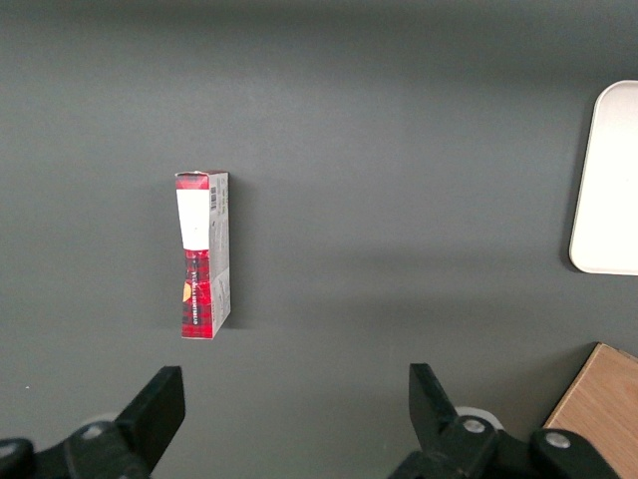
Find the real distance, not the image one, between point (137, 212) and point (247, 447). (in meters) 0.39 m
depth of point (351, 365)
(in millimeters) 577 mm
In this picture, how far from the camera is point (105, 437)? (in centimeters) 9 cm
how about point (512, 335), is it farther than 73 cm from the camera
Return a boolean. false
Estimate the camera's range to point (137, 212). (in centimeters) 53 cm
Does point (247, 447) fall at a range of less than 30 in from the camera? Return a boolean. true
